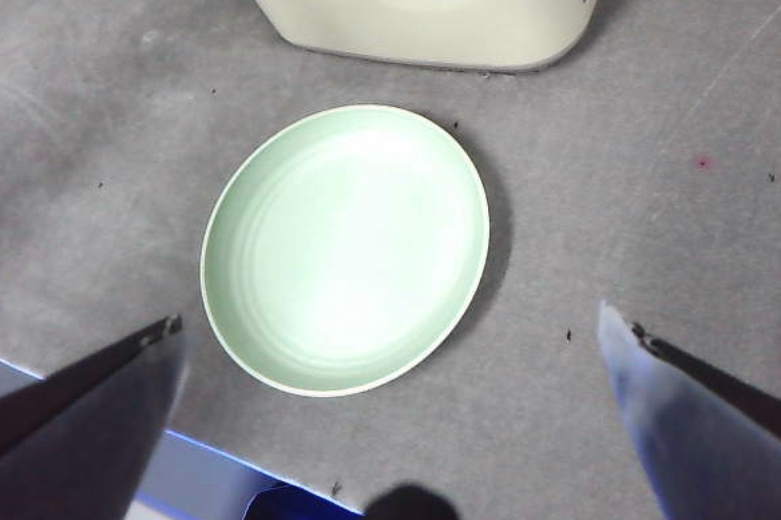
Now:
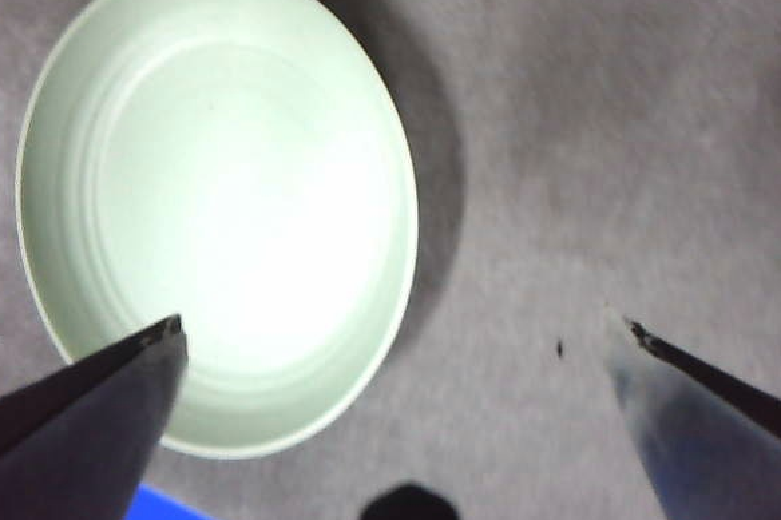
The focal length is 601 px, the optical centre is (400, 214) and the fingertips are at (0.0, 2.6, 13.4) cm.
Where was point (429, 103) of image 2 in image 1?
[494, 191]
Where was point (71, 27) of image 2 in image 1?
[269, 139]
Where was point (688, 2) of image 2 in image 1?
[642, 151]
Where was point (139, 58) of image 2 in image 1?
[313, 157]
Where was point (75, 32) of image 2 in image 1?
[272, 142]
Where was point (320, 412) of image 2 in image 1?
[390, 372]
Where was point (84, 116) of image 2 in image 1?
[261, 192]
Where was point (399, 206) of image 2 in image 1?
[472, 242]
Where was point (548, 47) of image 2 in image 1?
[565, 168]
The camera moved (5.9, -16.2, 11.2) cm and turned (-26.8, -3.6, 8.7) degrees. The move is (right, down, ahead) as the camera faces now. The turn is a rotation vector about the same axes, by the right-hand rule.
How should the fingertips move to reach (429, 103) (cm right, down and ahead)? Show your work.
In image 1: (494, 191)
Lens distortion: small
With the camera's turn undone = (494, 191) rotated by (26.8, 3.6, -8.7) degrees = (522, -141)
Shift in y = -141 - 103 = -244 px
Pixels from centre = -141 - 214 = -355 px
Depth = (focal length * move down - pixels from centre * move ahead) / shift = (601 * (-16.2) - (-355) * 11.2) / (-244) = (-9736.2 - (-3976)) / (-244) = -5760.2 / (-244) = 23.6 cm
Right of the camera = (x - centre x) * depth / focal length = (429 - 400) * 23.6 / 601 = 1.1 cm
Down from the camera = (y - centre y) * depth / focal length = (103 - 214) * 23.6 / 601 = -4.4 cm
From the fingertips = (right, down, depth) - fingertips = (1.1, -4.4, 23.6) - (0.0, 2.6, 13.4) = (1.1, -7.0, 10.2) cm
Between the fingers? no
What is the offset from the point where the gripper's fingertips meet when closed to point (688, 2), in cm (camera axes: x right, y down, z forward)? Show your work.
In image 1: (642, 151)
Lens distortion: small
With the camera's turn undone = (642, 151) rotated by (26.8, 3.6, -8.7) degrees = (703, -232)
Shift in y = -232 - 2 = -234 px
Pixels from centre = -232 - 214 = -446 px
Depth = (focal length * move down - pixels from centre * move ahead) / shift = (601 * (-16.2) - (-446) * 11.2) / (-234) = (-9736.2 - (-4995.2)) / (-234) = -4741 / (-234) = 20.3 cm
Right of the camera = (x - centre x) * depth / focal length = (688 - 400) * 20.3 / 601 = 9.7 cm
Down from the camera = (y - centre y) * depth / focal length = (2 - 214) * 20.3 / 601 = -7.2 cm
From the fingertips = (right, down, depth) - fingertips = (9.7, -7.2, 20.3) - (0.0, 2.6, 13.4) = (9.7, -9.8, 6.9) cm
Between the fingers? no
